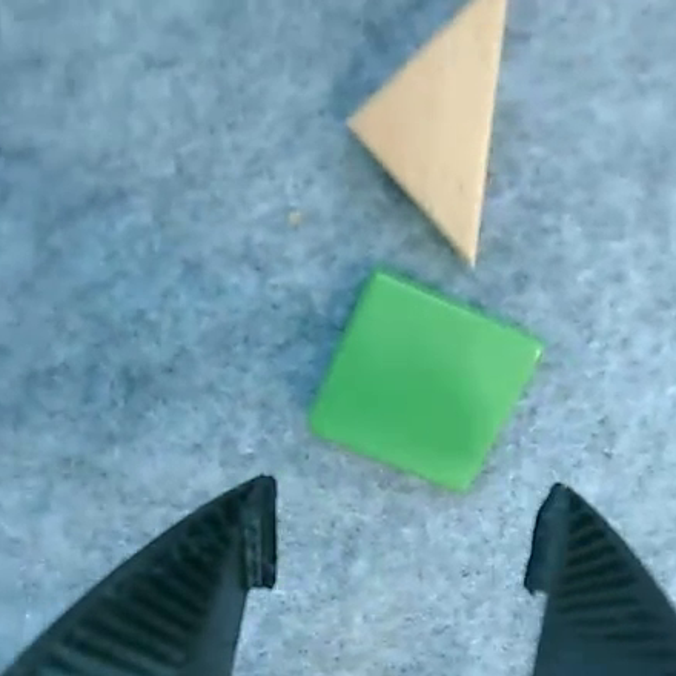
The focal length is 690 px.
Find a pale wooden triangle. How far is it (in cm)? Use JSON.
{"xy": [440, 122], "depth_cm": 11.4}
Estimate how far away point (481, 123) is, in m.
0.113
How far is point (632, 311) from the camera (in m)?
0.134
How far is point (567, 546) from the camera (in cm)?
10.4
